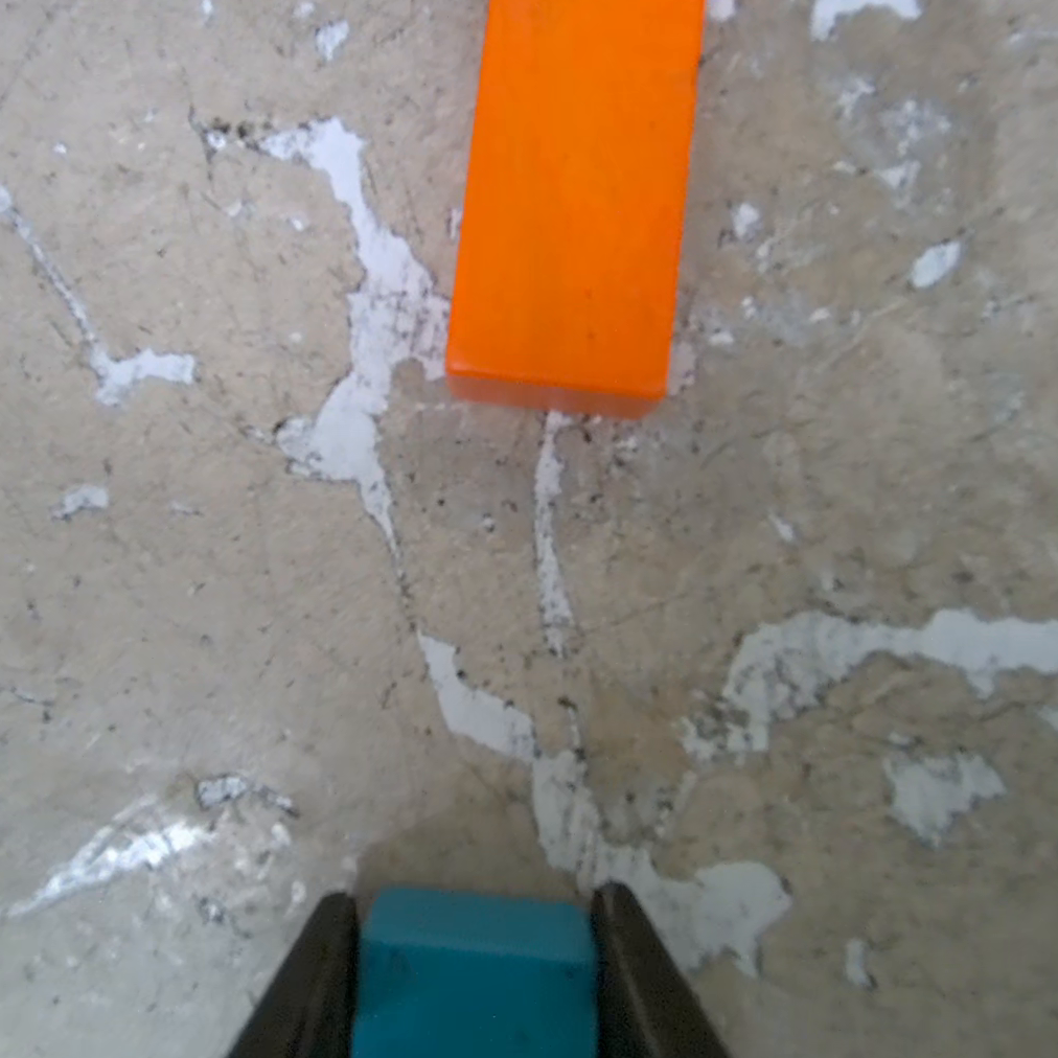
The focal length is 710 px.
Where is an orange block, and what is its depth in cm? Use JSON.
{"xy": [559, 339], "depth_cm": 9.0}
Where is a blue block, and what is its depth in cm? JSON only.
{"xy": [476, 992], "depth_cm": 8.2}
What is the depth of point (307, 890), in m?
0.101
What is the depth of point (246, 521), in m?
0.105
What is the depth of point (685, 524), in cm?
10.1
